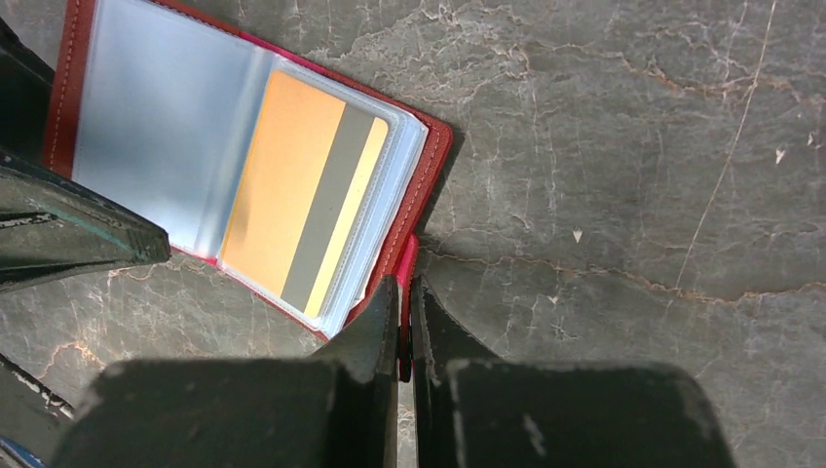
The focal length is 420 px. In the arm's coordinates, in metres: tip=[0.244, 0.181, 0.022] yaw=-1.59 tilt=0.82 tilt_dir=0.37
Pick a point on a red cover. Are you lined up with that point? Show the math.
Red cover: pixel (67, 90)
Spot straight below the gripper: (421, 273)
Offset right in the image: about -0.142 m
Offset up in the image: about 0.072 m
Image right, in the arm's axes = (cos(yaw), sin(yaw)) = (cos(-1.59), sin(-1.59)) = (-0.019, -1.000)
Image up, in the arm's axes = (-sin(yaw), cos(yaw)) = (1.000, -0.019)
Move = offset right * image right + offset up * image up = -0.142 * (-0.019, -1.000) + 0.072 * (1.000, -0.019) = (0.075, 0.141) m
Target = tip + move = (0.244, 0.181) + (0.075, 0.141) = (0.319, 0.322) m
Length of the move = sqrt(0.075^2 + 0.141^2) = 0.160 m
Lined up (within 0.02 m)? 0.160 >= 0.02, so no
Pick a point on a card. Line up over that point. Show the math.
Card: pixel (319, 138)
Spot straight below the gripper: (421, 273)
Offset right in the image: about -0.037 m
Offset up in the image: about 0.051 m
Image right, in the arm's axes = (cos(yaw), sin(yaw)) = (cos(-1.59), sin(-1.59)) = (-0.019, -1.000)
Image up, in the arm's axes = (-sin(yaw), cos(yaw)) = (1.000, -0.019)
Move = offset right * image right + offset up * image up = -0.037 * (-0.019, -1.000) + 0.051 * (1.000, -0.019) = (0.052, 0.036) m
Target = tip + move = (0.244, 0.181) + (0.052, 0.036) = (0.296, 0.217) m
Length of the move = sqrt(0.052^2 + 0.036^2) = 0.063 m
Lined up before moving (within 0.02 m)? 0.063 >= 0.02, so no
